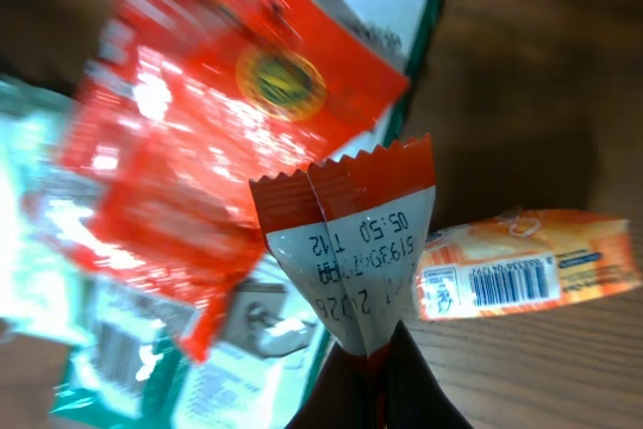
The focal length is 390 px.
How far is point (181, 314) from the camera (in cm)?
16.0
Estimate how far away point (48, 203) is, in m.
0.136
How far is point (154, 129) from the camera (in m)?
0.134
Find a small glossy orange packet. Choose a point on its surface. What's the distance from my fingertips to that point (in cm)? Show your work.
Where the fingertips would meet: at (364, 355), depth ≈ 9.5 cm
Small glossy orange packet: at (540, 260), depth ≈ 12.9 cm
Ahead = object depth - fingertip depth = 12.9 - 9.5 = 3.4 cm
Right of the fingertips ≈ 5.9 cm
Down from the fingertips ≈ -1.9 cm
Total distance = √(ahead² + right² + down²) = √(3.4² + 5.9² + (-1.9)²) = 7.1 cm
